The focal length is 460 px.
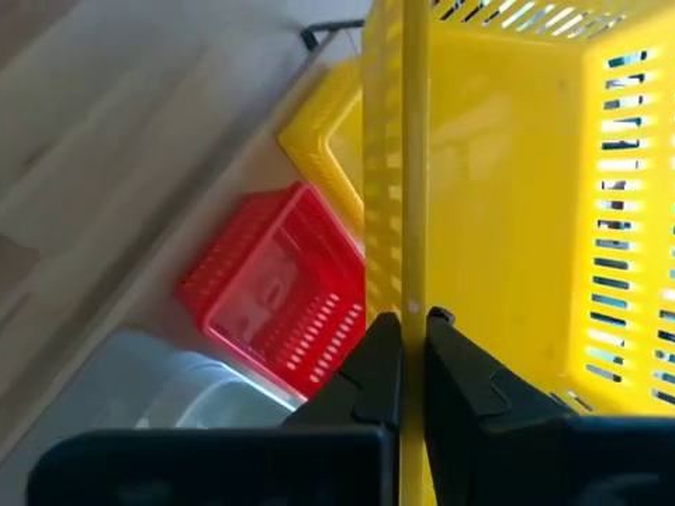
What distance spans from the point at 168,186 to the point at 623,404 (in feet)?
1.039

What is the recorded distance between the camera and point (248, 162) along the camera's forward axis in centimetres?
39.7

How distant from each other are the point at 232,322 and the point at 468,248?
0.266 meters

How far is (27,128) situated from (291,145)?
0.625ft

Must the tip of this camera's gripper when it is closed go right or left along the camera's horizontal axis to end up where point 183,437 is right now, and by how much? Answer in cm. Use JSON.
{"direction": "left", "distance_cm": 2.8}

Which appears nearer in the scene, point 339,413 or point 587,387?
point 339,413

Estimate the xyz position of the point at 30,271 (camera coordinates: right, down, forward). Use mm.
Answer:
(-190, 12, 291)

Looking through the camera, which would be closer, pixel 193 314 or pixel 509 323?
pixel 509 323

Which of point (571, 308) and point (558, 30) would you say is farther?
point (571, 308)

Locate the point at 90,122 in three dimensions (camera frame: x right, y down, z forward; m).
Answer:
(-0.157, -0.083, 0.297)

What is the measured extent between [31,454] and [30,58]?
0.255 metres

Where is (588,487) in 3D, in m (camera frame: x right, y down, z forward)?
(0.021, 0.019, 0.036)

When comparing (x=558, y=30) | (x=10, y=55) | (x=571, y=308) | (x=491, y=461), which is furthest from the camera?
(x=10, y=55)

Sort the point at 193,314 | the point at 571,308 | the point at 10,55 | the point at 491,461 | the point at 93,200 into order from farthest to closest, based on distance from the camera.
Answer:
the point at 193,314
the point at 93,200
the point at 10,55
the point at 571,308
the point at 491,461

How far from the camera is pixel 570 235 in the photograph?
0.199 m

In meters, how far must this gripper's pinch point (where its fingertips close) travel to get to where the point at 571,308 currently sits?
0.133

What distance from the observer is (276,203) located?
1.229ft

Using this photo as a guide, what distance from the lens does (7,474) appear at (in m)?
0.309

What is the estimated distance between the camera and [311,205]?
38.1 centimetres

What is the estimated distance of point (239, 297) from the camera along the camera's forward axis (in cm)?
40.2

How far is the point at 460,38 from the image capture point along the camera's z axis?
0.585 ft

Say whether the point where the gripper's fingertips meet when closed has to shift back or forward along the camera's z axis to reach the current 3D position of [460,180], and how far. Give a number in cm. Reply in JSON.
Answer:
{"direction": "forward", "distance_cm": 7.6}

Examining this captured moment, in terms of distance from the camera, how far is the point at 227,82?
36.4 cm

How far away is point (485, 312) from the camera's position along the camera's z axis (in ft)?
0.637

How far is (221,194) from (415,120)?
1.039ft

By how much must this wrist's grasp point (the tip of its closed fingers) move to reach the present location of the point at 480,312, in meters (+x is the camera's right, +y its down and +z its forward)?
(0.045, 0.007, 0.085)

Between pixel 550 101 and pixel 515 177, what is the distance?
36mm
